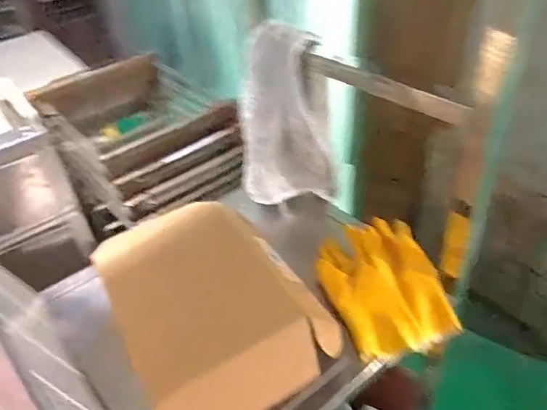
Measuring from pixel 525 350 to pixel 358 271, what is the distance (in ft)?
3.49

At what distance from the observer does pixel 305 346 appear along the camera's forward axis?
68.9 cm

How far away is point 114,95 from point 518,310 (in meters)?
1.52

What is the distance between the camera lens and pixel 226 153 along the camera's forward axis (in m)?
1.21

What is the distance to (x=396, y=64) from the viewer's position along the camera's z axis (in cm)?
154.7

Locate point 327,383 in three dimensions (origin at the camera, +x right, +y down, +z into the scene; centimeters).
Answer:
(8.6, 28.3, 73.8)

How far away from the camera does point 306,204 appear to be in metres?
1.13

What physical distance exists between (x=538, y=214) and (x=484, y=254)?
0.769ft

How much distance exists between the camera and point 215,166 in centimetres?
120.4

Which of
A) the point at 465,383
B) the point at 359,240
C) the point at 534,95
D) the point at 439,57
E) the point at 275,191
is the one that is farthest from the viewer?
the point at 465,383

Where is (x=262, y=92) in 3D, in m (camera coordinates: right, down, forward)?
(-0.023, -0.234, 0.967)

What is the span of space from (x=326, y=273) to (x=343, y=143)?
104.3 cm

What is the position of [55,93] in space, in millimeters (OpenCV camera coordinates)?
(-694, -355, 1483)

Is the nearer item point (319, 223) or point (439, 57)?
point (319, 223)

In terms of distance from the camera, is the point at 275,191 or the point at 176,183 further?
the point at 176,183

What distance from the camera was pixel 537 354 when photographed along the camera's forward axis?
154.1cm

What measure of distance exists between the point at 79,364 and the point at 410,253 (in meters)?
0.61

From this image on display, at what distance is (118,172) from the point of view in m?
1.10

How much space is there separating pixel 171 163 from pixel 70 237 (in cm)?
29.5

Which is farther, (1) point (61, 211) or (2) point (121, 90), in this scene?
(2) point (121, 90)

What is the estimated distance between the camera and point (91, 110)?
1.58 m

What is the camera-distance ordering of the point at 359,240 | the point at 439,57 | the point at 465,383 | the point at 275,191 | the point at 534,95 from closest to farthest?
the point at 359,240, the point at 275,191, the point at 534,95, the point at 439,57, the point at 465,383

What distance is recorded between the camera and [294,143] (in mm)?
949
